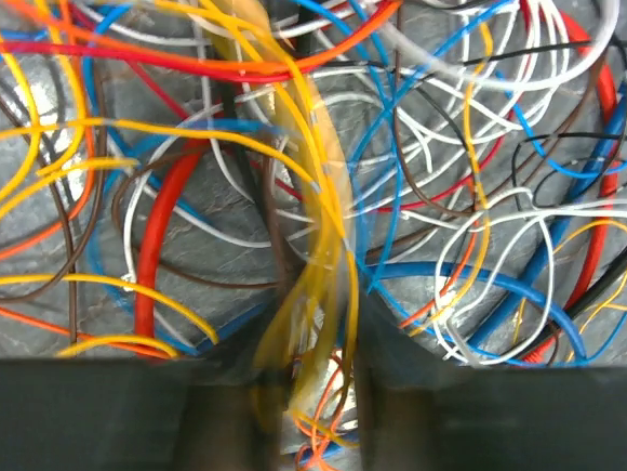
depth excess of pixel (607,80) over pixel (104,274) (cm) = 3.4
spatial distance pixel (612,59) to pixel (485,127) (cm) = 6.6
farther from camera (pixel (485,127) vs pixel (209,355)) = pixel (485,127)
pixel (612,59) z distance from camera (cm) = 16.9
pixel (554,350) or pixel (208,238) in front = pixel (208,238)
